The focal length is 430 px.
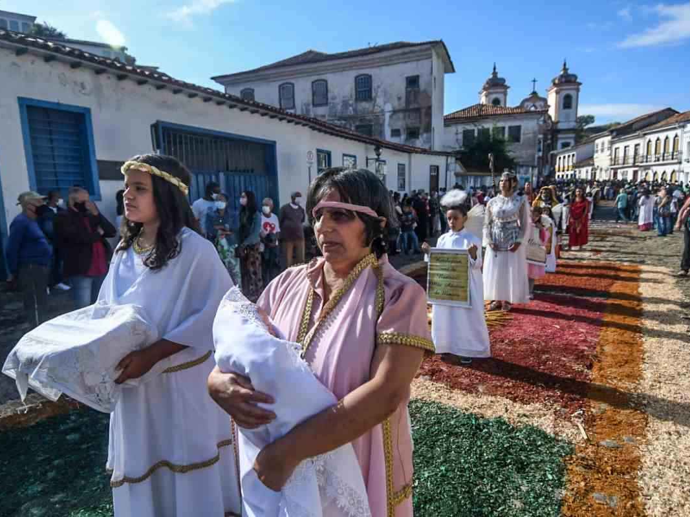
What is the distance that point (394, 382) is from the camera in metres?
1.35

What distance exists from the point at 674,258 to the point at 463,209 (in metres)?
9.64

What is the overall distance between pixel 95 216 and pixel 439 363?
4612 mm

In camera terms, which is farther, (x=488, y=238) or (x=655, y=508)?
(x=488, y=238)

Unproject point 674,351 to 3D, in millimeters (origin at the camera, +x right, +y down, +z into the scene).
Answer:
(3805, 1073, 5039)

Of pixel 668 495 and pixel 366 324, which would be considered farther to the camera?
pixel 668 495

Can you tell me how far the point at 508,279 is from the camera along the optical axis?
668 centimetres

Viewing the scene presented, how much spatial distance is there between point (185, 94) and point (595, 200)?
92.1 ft

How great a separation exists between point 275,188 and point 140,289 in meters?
11.4

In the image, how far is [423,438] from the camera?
11.0ft

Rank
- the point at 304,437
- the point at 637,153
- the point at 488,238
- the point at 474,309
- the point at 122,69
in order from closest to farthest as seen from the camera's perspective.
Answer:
the point at 304,437 → the point at 474,309 → the point at 488,238 → the point at 122,69 → the point at 637,153

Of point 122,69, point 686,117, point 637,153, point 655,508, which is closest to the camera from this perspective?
point 655,508

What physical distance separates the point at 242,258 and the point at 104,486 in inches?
219

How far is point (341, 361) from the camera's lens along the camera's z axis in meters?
1.45

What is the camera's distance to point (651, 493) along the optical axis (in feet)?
8.74

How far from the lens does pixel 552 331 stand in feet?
19.2

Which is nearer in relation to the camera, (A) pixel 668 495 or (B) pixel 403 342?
(B) pixel 403 342

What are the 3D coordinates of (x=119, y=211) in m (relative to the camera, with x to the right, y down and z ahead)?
(-4.13, -0.87, 7.93)

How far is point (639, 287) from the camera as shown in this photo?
8.30 meters

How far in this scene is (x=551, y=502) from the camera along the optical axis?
2.62 meters

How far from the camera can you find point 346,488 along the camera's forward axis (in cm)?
137

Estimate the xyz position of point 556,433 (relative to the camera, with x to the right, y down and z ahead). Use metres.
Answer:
(1.64, 1.36, 3.38)

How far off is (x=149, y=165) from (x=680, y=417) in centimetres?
435
